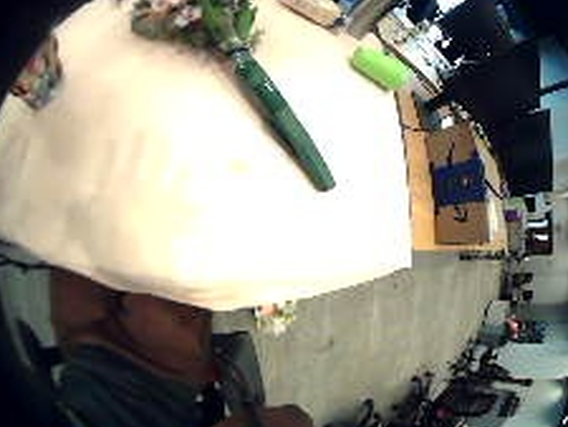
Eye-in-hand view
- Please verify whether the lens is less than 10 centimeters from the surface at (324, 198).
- no
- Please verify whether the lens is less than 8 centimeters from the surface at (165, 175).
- no
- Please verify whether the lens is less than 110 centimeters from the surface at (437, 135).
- yes
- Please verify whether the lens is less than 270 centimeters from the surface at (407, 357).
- yes
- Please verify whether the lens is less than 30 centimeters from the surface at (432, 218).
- no
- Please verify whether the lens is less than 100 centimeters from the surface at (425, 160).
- yes
